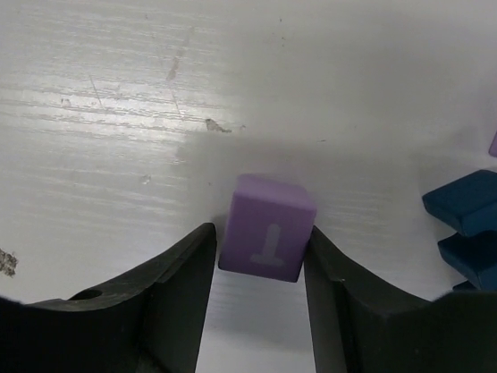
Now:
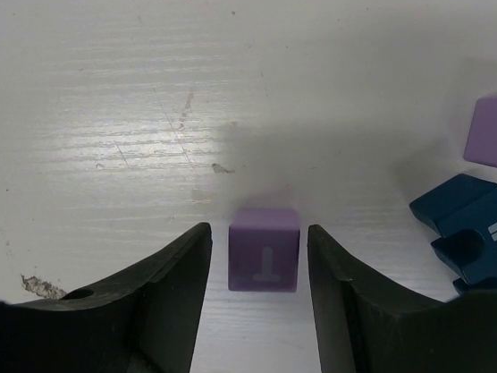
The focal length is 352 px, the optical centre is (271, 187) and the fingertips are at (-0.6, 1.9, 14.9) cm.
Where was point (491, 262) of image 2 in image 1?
out of view
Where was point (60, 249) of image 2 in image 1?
[3, 199]
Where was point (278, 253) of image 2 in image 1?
[286, 234]
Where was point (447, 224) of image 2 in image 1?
[472, 223]
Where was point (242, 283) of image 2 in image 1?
[236, 264]
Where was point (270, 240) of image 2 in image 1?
[279, 217]
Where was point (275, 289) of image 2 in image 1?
[275, 275]
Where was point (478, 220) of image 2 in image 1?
out of view
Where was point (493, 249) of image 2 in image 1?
out of view
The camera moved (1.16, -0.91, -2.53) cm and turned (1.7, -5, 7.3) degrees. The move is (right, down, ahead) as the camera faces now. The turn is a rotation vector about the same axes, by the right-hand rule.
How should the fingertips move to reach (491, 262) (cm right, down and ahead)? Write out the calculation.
Match in image 1: out of view, so can't triangulate
Estimated depth: about 14.5 cm
Right of the camera = (x - centre x) * depth / focal length = (491 - 271) * 14.5 / 352 = 9.1 cm
Down from the camera = (y - centre y) * depth / focal length = (262 - 187) * 14.5 / 352 = 3.1 cm
From the fingertips = (right, down, depth) - fingertips = (9.1, 3.1, 14.5) - (-0.6, 1.9, 14.9) = (9.7, 1.2, -0.4) cm
Would closing now pinch that exact spot? no
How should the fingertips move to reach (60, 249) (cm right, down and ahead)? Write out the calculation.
Match in image 1: (3, 199)
Lens distortion: small
Without the rotation = (3, 199) rotated by (-1.7, 5, -7.3) degrees = (52, 239)
Parallax in y = 239 - 249 = -10 px
Pixels from centre = 239 - 187 = 52 px
Depth = (focal length * move down - pixels from centre * move ahead) / parallax = (352 * (-0.91) - 52 * (-2.53)) / (-10) = (-320.32 - (-131.56)) / (-10) = -188.76 / (-10) = 18.9 cm
Right of the camera: about -11.5 cm
Down from the camera: about 3.4 cm
From the fingertips = (right, down, depth) - fingertips = (-11.5, 3.4, 18.9) - (-0.6, 1.9, 14.9) = (-10.9, 1.5, 4.0) cm
Would closing now pinch that exact spot? no
